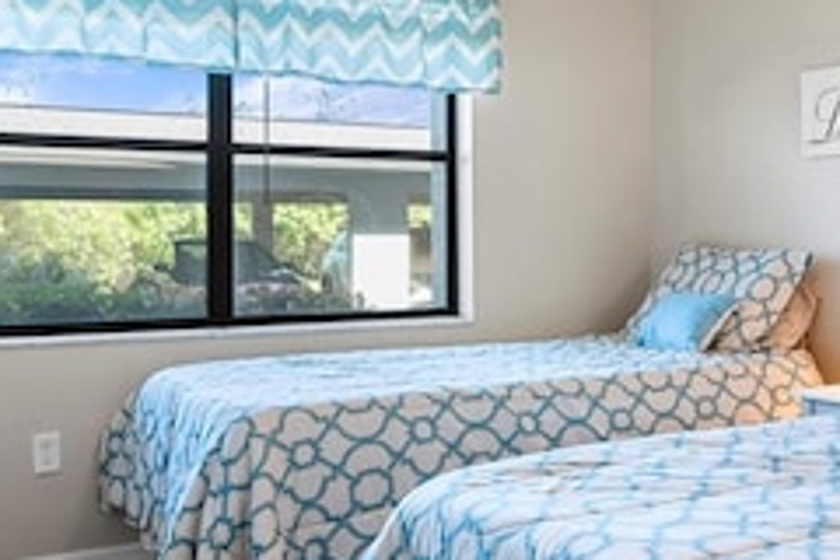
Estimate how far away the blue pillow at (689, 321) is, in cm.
377.0
